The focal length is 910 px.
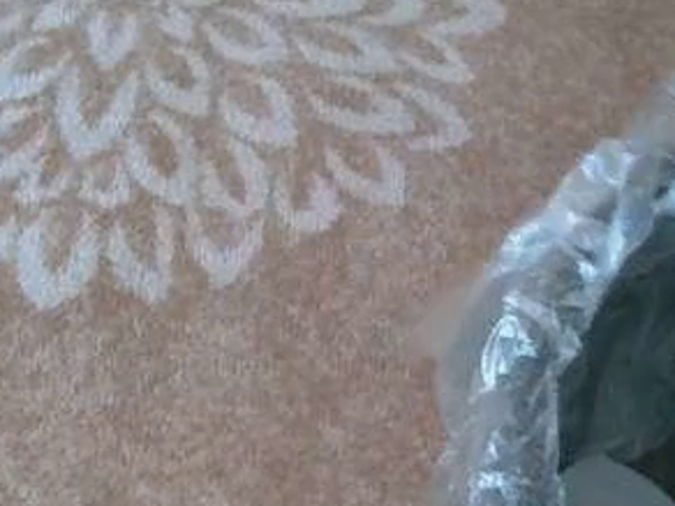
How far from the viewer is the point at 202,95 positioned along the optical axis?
1.763 feet

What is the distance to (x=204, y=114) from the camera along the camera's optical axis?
531 mm

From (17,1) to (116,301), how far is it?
0.697 ft

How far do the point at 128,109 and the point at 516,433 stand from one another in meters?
0.404

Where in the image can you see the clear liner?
(521,435)

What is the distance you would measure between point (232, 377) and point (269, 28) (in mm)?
226

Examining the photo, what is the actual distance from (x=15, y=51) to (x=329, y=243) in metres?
0.217

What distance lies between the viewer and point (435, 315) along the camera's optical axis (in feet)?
1.535

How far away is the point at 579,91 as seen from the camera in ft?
1.788

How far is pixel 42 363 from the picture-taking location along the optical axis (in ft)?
1.483

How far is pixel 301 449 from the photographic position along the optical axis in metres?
0.430

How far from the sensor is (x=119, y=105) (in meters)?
0.533

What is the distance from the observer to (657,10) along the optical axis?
1.903ft

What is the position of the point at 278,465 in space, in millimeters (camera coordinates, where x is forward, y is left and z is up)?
(426, 27, -100)

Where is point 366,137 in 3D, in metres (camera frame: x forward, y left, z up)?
(0.524, -0.018, 0.064)
